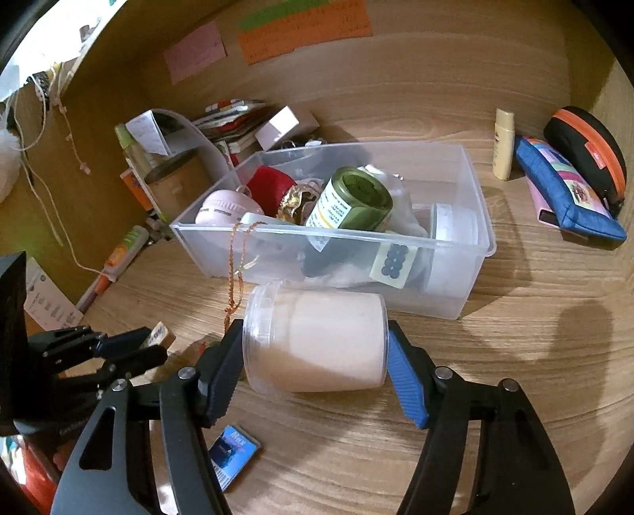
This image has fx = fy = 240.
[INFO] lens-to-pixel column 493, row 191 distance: 9.6 inches.
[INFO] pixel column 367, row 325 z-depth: 4.2 inches.
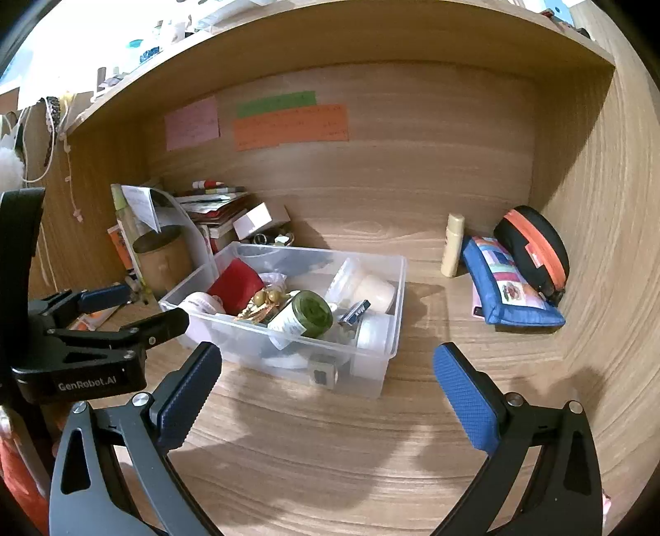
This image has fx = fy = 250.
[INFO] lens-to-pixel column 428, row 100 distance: 11.6 inches.
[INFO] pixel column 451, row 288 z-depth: 14.1 inches.
